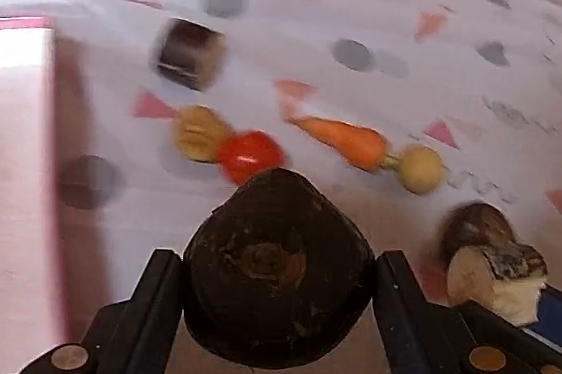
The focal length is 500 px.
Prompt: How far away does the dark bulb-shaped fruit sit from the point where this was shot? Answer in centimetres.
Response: 10.3

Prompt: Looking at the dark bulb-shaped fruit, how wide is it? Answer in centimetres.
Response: 4.2

